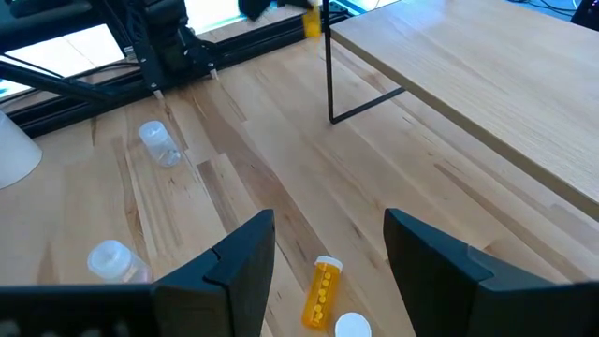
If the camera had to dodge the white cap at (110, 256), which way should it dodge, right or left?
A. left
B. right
B
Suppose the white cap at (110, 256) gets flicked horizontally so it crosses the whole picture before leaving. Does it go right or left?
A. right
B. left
A
